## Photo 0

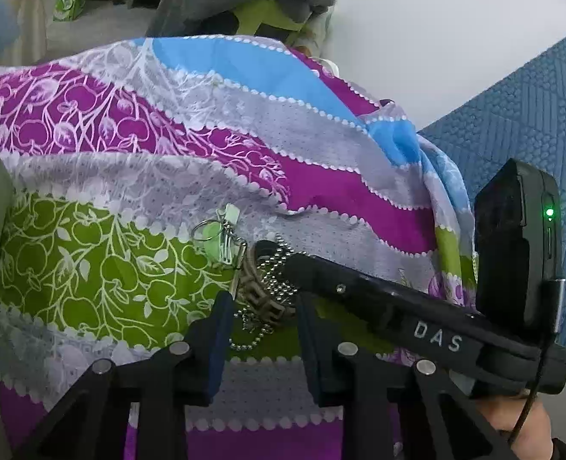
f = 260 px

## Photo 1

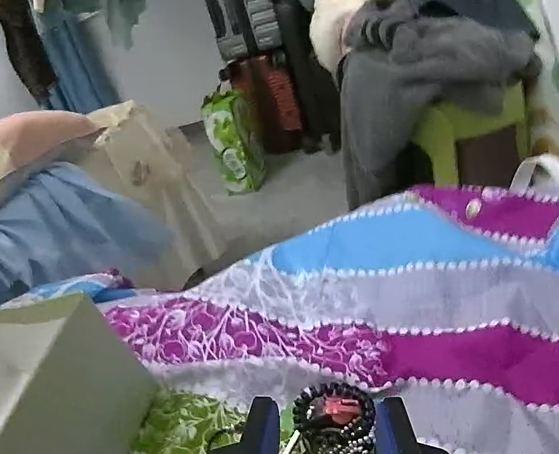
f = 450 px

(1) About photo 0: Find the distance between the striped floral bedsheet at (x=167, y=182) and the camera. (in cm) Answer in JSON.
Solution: {"estimate_cm": 12.7}
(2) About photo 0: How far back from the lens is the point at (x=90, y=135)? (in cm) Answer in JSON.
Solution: {"estimate_cm": 11.4}
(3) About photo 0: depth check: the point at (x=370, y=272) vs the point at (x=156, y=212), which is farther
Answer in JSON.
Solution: {"estimate": "point at (x=370, y=272)"}
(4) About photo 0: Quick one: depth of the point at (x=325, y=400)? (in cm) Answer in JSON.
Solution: {"estimate_cm": 6.5}
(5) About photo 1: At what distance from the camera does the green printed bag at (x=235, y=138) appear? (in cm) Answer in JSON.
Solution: {"estimate_cm": 153.9}
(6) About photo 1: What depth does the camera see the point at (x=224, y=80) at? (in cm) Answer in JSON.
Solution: {"estimate_cm": 172.6}
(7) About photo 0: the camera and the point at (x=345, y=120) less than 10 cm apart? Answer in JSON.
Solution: {"estimate": false}
